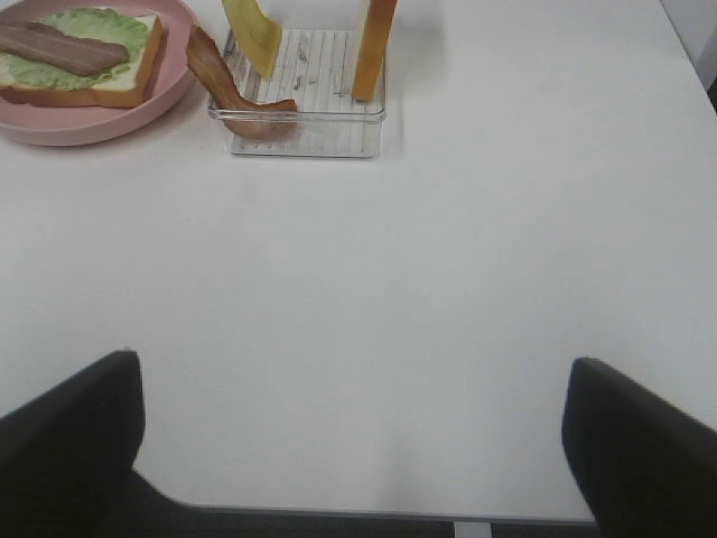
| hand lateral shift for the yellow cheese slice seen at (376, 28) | Right by 21mm. |
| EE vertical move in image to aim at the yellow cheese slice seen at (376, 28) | Up. |
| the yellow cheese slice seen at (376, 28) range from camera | 422mm. |
